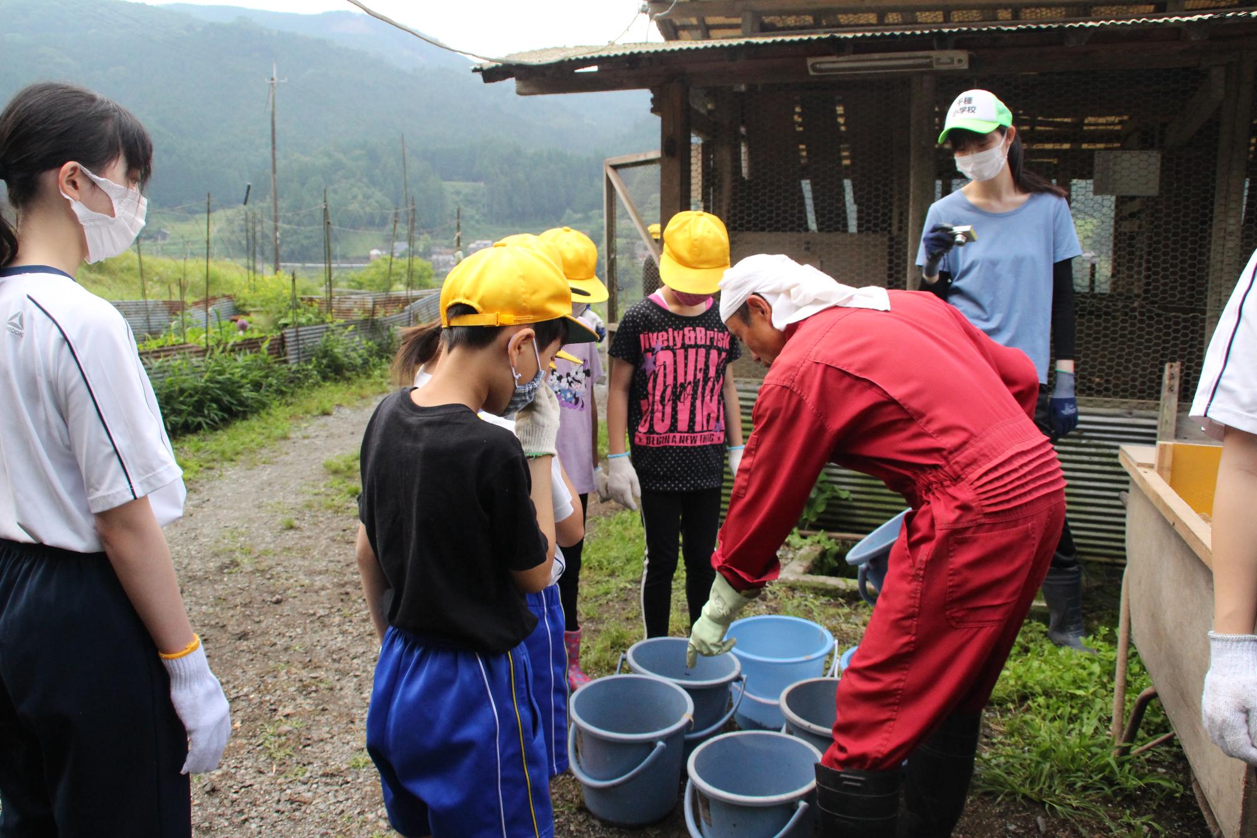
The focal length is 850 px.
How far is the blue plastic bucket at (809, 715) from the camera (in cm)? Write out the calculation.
Edges: (822, 677), (822, 754)
True size ≈ 24.4 cm
Size in pixels = 754 - 677 = 77 px
Depth = focal length · true size / size in pixels = 850 · 24.4 / 77 = 269.4 cm
